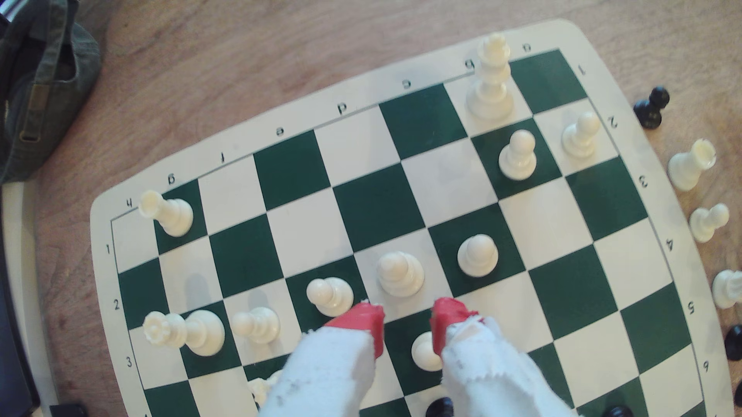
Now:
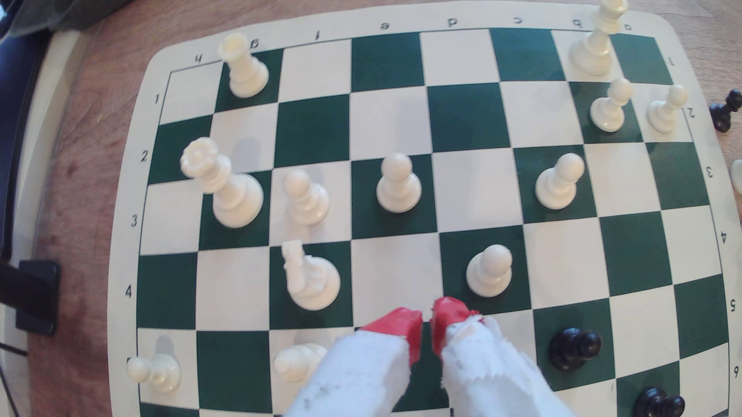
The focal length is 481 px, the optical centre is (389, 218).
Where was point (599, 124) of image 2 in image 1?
[510, 175]
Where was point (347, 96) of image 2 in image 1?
[265, 216]
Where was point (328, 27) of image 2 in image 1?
[230, 146]
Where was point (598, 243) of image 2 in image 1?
[529, 297]
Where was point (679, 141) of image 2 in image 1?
[603, 161]
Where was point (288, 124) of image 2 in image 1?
[222, 255]
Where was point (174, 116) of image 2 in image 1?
[127, 264]
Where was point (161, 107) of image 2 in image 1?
[114, 256]
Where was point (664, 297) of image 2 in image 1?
[612, 324]
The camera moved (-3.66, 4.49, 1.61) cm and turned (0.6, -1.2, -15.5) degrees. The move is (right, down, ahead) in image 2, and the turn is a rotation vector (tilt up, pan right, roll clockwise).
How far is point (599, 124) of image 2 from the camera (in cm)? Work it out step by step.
Match in image 1: (510, 175)
Lens distortion: too large to triangulate
Depth ≈ 21.3 cm
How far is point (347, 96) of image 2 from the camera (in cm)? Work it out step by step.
Match in image 1: (265, 216)
Lens distortion: small
Corrected for the turn = (265, 216) rotated by (-0.6, 1.2, 15.5) degrees = (280, 189)
Disparity in y = 189 - 96 = 93 px
Pixels from centre = 189 - 218 = -29 px
Depth = (focal length · move down - pixels from centre · move ahead) / disparity = (481 · 4.49 - (-29) · 1.61) / 93 = (2159.69 - (-46.69)) / 93 = 2206.38 / 93 = 23.7 cm
